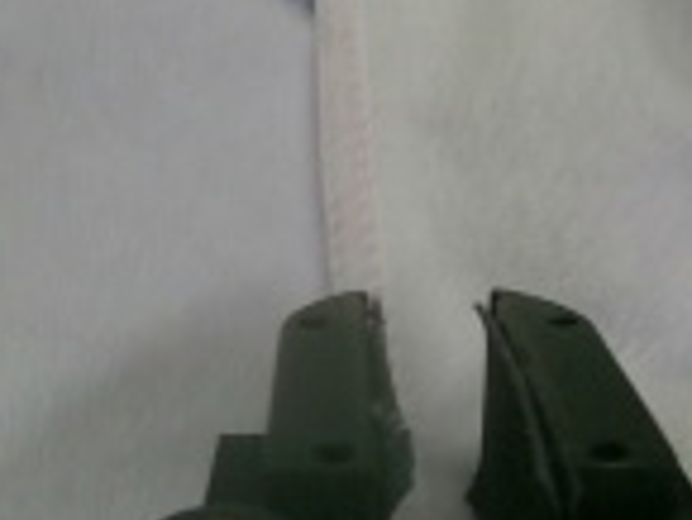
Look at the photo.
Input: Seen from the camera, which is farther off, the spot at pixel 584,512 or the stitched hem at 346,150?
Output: the stitched hem at 346,150
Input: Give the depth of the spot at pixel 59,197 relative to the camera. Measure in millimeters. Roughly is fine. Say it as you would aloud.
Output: one hundred fifteen millimetres
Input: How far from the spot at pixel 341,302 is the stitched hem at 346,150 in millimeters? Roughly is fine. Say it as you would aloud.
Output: thirty-four millimetres
